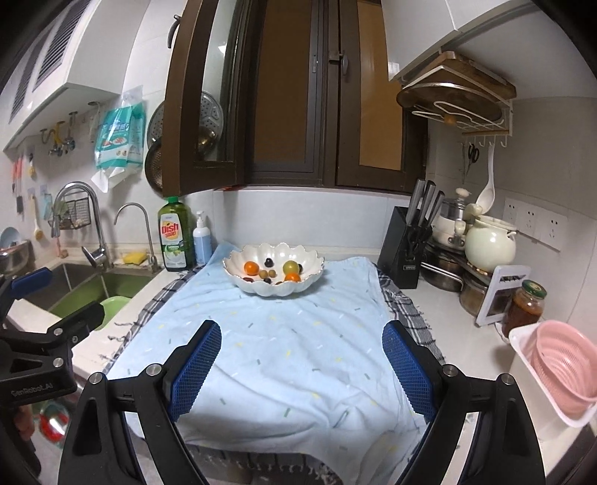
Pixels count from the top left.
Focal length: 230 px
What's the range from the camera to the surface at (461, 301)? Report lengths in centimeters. Roughly 54.2 centimeters.
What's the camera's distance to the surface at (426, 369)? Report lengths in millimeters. 71 millimeters or so.
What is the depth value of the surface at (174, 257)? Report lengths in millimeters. 662 millimeters from the camera.
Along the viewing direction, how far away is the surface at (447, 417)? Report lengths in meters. Maybe 0.048 meters.
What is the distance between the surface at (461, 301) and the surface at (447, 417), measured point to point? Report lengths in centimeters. About 65.2 centimeters apart.
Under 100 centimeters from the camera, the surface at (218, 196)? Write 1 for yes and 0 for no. 1
